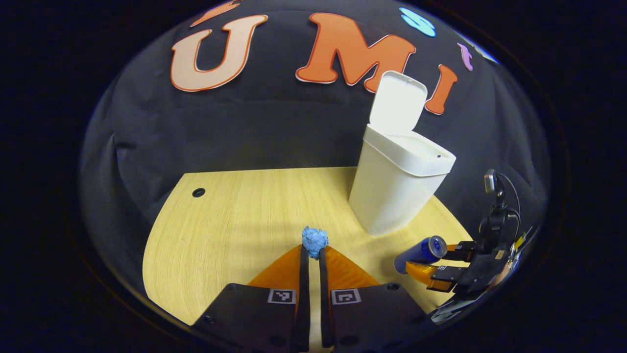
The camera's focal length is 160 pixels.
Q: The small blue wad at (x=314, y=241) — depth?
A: 13.2 cm
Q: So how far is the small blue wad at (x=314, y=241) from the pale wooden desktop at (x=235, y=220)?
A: 33.8 cm
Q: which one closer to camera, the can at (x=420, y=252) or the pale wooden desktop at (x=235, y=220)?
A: The can
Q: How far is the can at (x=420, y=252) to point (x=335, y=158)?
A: 47.4 cm
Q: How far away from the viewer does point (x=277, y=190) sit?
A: 50.5 cm
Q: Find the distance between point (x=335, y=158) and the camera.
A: 59.9 cm
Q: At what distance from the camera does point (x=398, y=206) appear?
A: 30.2 cm
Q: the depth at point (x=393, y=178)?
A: 27.7 cm
